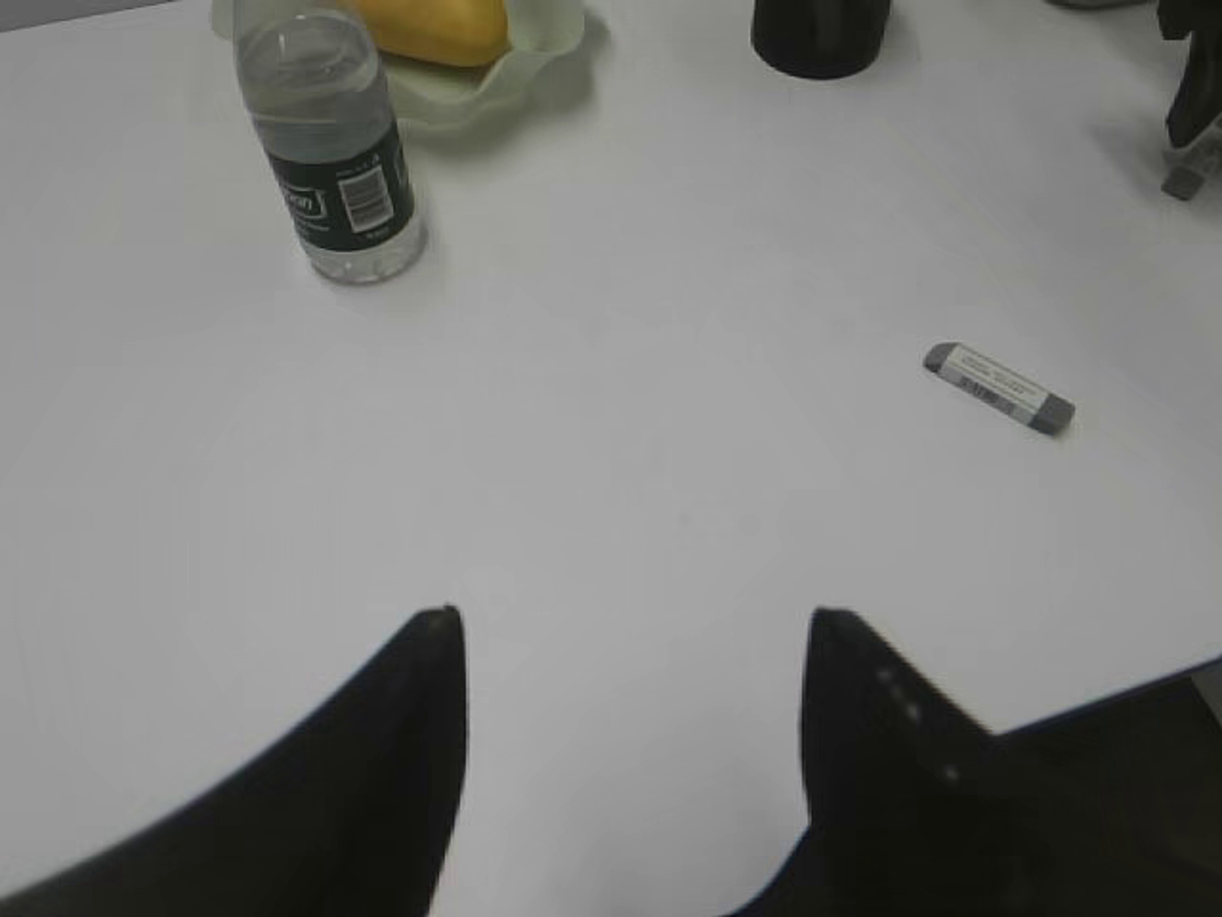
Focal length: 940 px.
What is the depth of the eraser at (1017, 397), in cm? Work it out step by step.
Real span ≈ 6.5 cm
Endpoints: (932, 350), (1067, 425)
Span in the image = √((1067 - 932)² + (425 - 350)²) = 154 px
Depth = focal length · real span / span in the image = 940 · 6.5 / 154 = 39.7 cm
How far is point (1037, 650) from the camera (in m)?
0.359
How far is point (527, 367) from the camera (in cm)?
43.5
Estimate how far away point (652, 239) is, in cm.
48.1
